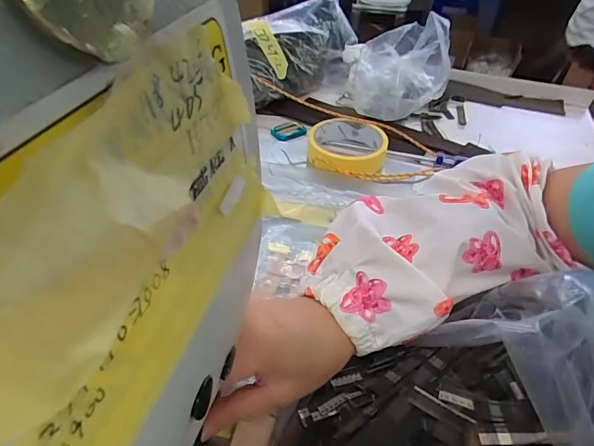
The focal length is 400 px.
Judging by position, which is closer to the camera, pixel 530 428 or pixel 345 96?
pixel 530 428

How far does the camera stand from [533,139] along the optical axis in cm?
58.5

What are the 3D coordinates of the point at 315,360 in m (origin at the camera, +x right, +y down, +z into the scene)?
(0.011, 0.076, 0.221)

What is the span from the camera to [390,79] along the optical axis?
52.9 centimetres

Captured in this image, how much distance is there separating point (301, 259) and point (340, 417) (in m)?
0.14

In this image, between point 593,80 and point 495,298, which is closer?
point 495,298

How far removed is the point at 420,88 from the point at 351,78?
99 millimetres

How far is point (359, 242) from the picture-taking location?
0.24m

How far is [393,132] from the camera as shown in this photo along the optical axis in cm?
50.5

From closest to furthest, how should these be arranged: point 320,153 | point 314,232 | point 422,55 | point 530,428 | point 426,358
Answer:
point 530,428 → point 426,358 → point 314,232 → point 320,153 → point 422,55

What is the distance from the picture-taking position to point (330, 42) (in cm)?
61.7

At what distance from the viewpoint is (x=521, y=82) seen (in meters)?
0.64

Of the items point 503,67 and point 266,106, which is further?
point 503,67

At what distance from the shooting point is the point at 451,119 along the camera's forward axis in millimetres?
587

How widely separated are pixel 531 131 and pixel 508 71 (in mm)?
2299

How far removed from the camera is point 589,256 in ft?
0.86

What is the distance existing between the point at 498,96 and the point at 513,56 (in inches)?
88.06

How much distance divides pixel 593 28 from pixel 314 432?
2.57 meters

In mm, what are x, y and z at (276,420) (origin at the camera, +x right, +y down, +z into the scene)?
(-12, 118, 234)

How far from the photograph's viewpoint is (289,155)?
0.48m

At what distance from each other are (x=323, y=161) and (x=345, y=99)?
0.713 feet

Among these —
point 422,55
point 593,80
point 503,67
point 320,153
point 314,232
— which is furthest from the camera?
point 503,67

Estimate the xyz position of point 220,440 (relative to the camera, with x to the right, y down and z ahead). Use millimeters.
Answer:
(-46, 130, 234)
